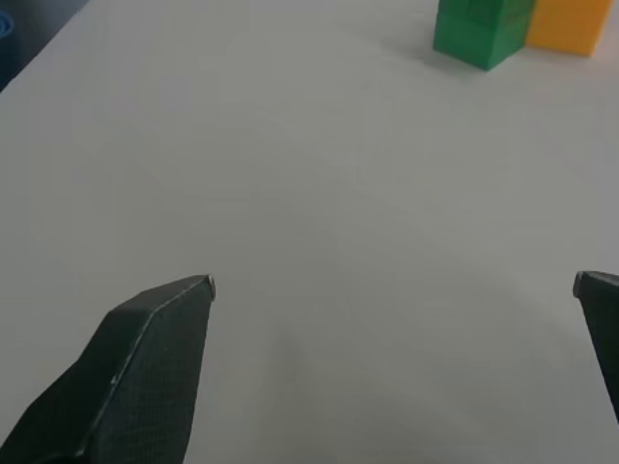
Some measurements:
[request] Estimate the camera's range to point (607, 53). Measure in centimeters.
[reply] 24.7 centimeters
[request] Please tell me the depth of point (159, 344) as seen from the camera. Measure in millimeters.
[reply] 75 millimeters
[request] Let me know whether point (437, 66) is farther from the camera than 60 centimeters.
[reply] No
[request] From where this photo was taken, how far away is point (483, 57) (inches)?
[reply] 9.5 inches
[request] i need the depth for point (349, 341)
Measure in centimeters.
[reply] 13.8 centimeters
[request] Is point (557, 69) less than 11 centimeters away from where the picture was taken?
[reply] No
